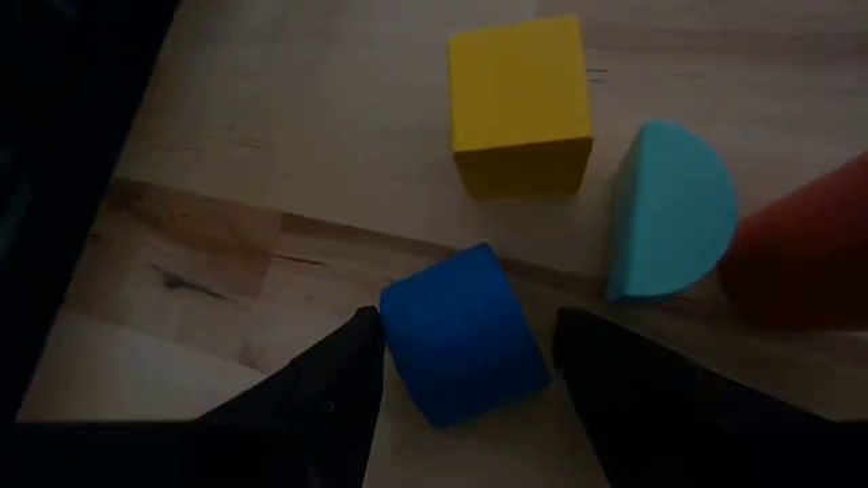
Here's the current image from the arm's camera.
1. If a crop box centered on the light blue half-round block at (x=667, y=205) were slid until it was centered on the orange block at (x=803, y=251), would it slide left or right?
(a) right
(b) left
(a) right
2. Cutting a strip off one side of this photo to lose the yellow cube at (x=522, y=99) but keep the light blue half-round block at (x=667, y=205), which side should I cut, left or right?
(a) right
(b) left
(b) left
3. If pixels are streamed from the bottom row upward, does the light blue half-round block at (x=667, y=205) arrive before the yellow cube at (x=522, y=99)?
(a) yes
(b) no
(a) yes
